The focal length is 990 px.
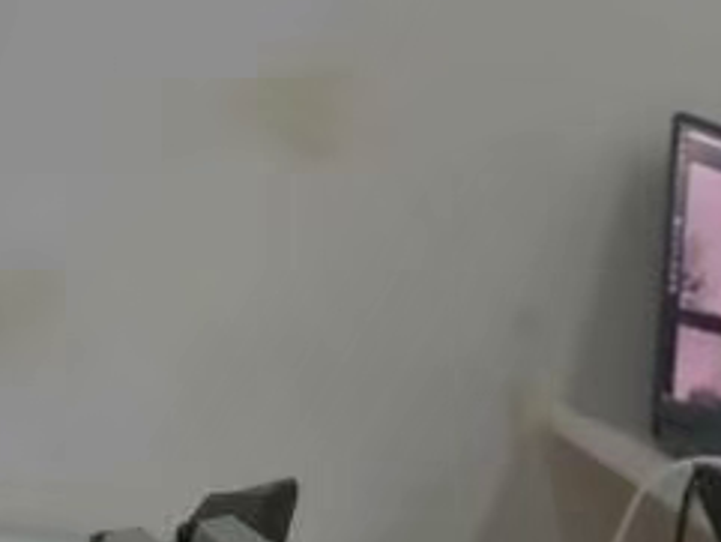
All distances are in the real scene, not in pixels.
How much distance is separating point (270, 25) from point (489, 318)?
27.4 cm

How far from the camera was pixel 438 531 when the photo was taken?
77.5 centimetres

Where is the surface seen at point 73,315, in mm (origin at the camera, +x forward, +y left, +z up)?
(683, 191, -30)

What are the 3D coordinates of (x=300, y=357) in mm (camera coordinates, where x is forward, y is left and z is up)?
(730, 42, -63)

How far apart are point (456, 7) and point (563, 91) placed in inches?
4.30

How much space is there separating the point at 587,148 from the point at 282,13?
0.262 metres

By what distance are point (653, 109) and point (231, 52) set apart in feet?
1.125

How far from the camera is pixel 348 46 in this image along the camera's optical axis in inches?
28.16

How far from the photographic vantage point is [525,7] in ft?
2.461

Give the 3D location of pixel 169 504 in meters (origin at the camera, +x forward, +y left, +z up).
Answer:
(0.711, 0.133, -0.164)

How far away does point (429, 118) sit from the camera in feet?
2.423

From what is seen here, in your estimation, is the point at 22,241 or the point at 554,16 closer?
the point at 22,241

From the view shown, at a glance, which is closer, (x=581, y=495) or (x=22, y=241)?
(x=22, y=241)

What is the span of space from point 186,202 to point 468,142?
8.43 inches

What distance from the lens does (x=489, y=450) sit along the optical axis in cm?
78.1

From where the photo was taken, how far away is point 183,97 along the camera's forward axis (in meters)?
0.689

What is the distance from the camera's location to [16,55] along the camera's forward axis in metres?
0.658

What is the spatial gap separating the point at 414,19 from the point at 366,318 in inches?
8.83

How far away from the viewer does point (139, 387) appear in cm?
70.0

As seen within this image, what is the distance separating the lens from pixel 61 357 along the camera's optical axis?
684 mm

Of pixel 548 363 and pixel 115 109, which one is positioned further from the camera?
pixel 548 363
